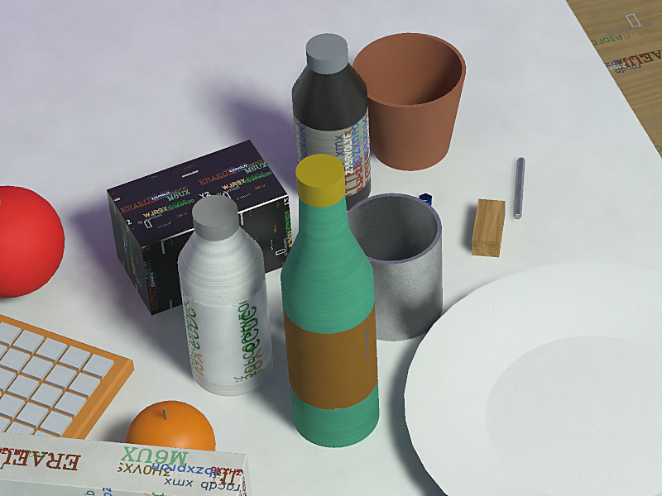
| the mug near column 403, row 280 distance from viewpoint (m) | 1.53 |
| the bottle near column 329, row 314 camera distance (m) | 1.41 |
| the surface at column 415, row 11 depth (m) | 1.83 |
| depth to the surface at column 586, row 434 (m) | 1.50 |
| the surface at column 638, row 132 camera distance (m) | 1.72 |
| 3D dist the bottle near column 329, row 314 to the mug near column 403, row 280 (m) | 0.13 |
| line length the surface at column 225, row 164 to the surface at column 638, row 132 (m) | 0.33 |
